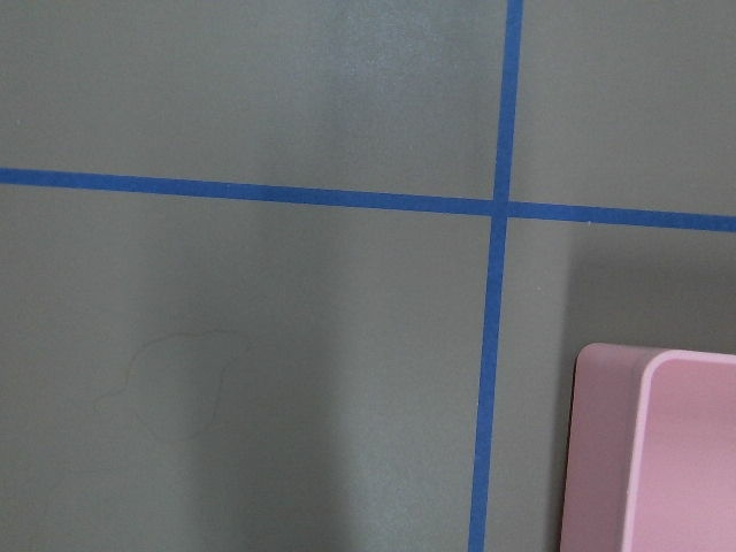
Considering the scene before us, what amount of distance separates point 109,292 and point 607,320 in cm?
31.8

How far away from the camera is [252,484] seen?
0.34 m

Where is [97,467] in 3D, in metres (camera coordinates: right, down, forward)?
(-0.175, 0.124, 0.342)

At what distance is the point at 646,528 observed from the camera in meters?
0.33

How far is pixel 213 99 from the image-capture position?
0.34 m

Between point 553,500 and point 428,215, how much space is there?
0.20 m

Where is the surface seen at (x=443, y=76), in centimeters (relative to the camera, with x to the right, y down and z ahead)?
(4.7, -12.6, 33.7)

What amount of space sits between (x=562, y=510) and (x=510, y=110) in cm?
25.5

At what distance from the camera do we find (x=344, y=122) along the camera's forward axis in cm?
33.9

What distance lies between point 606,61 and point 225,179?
25.3cm

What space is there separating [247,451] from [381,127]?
0.734 feet

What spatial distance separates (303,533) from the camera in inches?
13.36

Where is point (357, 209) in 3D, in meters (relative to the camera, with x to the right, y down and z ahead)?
(-0.008, -0.041, 0.339)

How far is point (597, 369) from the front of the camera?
0.973 feet

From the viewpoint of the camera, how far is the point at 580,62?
33.6cm

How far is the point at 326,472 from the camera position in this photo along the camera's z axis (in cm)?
33.9

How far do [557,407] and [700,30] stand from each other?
25.6cm

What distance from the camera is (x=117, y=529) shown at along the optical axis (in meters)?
0.34
